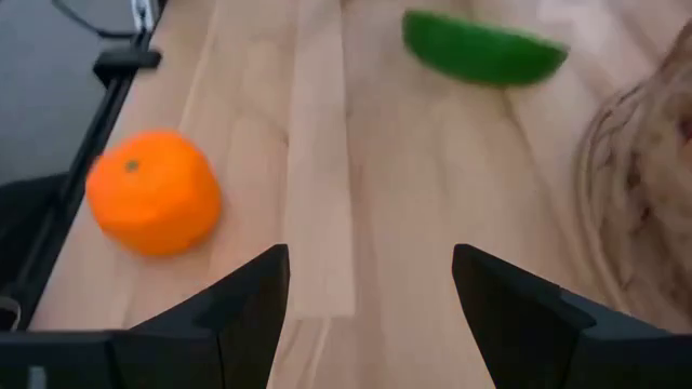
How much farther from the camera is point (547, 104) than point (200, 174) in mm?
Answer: Approximately 83 millimetres
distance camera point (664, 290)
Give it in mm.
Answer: Approximately 195 millimetres
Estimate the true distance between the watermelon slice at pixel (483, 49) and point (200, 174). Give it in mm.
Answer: Approximately 229 millimetres
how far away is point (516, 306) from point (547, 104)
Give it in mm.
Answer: Approximately 274 millimetres
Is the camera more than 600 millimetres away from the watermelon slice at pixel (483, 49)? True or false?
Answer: False
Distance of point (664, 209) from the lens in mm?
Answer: Approximately 173 millimetres
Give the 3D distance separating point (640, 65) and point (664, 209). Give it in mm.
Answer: Approximately 221 millimetres
